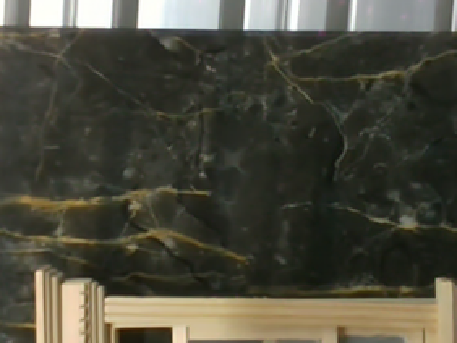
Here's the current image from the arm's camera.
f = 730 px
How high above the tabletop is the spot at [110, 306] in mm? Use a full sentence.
The spot at [110, 306] is 15 mm above the tabletop.

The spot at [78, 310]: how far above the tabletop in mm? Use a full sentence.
Measured up from the tabletop, the spot at [78, 310] is at 22 mm.

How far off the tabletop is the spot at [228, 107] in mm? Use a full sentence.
Measured up from the tabletop, the spot at [228, 107] is at 0 mm.

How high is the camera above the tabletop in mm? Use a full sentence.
The lens's height over the tabletop is 273 mm.

